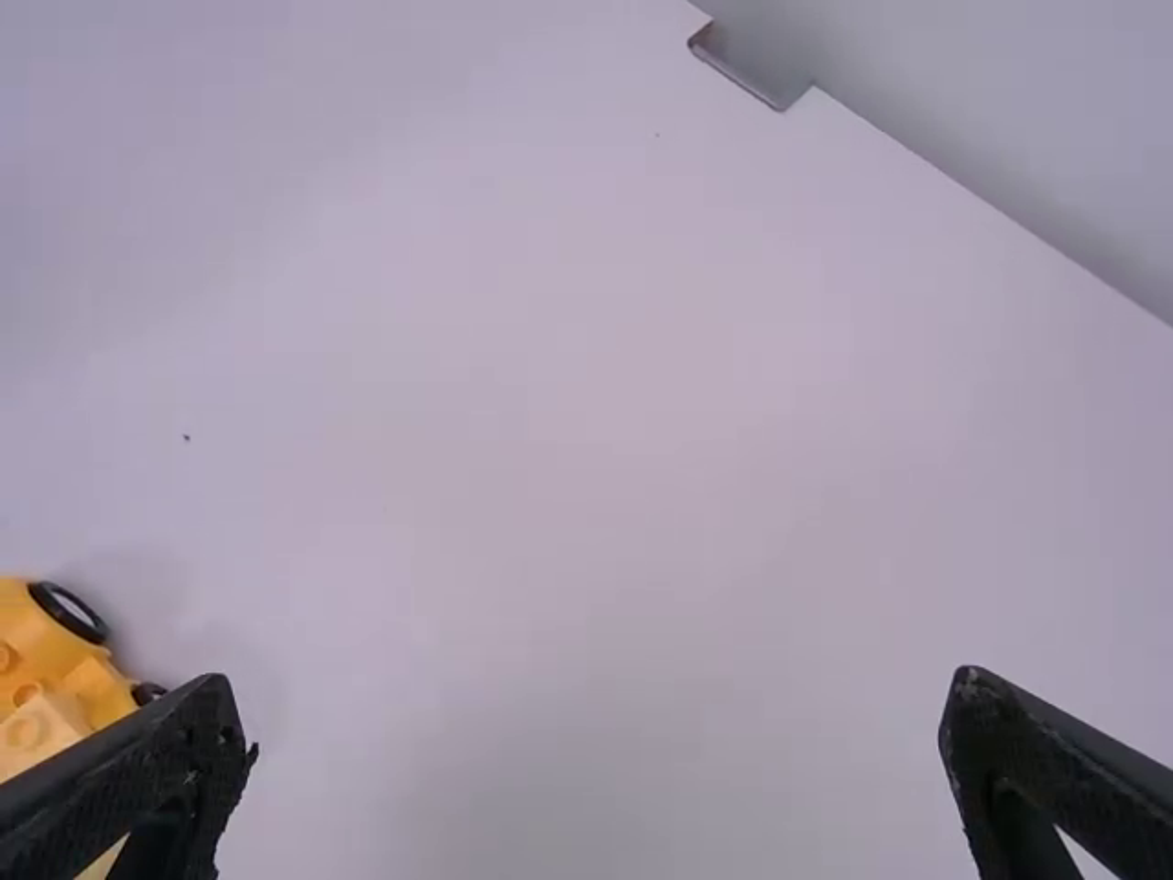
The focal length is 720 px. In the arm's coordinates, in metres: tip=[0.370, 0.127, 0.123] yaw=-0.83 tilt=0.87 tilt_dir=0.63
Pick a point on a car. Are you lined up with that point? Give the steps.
Car: at (55, 684)
Going straight down, the gripper lands at: (539, 742)
Offset right in the image ≈ -0.147 m
Offset up in the image ≈ 0.015 m
Image right, in the arm's axes = (cos(yaw), sin(yaw)) = (cos(-0.83), sin(-0.83)) = (0.675, -0.738)
Image up, in the arm's axes = (-sin(yaw), cos(yaw)) = (0.738, 0.675)
Move = offset right × image right + offset up × image up = -0.147 × (0.675, -0.738) + 0.015 × (0.738, 0.675) = (-0.088, 0.119) m
New position = tip + move = (0.370, 0.127) + (-0.088, 0.119) = (0.282, 0.246) m
Length of the move = √((-0.088)² + 0.119²) = 0.148 m
Lined up (within 0.02 m)? 0.148 ≥ 0.02, so no
